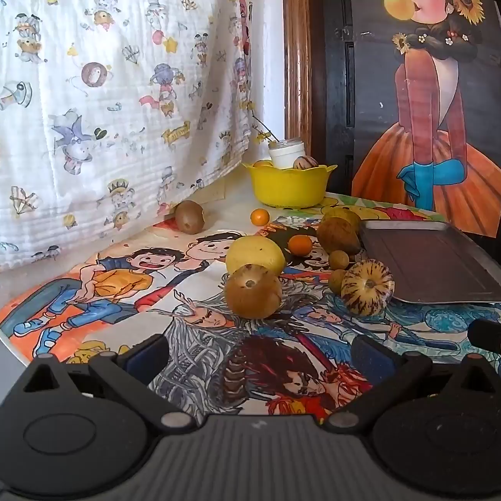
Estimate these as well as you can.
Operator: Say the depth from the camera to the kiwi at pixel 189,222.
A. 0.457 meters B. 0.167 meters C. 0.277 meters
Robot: A.
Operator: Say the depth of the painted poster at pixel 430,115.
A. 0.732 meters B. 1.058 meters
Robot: A.
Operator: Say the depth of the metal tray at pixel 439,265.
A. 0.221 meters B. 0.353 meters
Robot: B.
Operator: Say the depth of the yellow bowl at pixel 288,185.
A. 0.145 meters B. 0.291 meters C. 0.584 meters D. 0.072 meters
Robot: C.
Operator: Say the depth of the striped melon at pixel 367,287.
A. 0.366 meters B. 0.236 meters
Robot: B.
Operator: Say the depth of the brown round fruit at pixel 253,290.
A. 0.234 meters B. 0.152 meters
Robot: A.
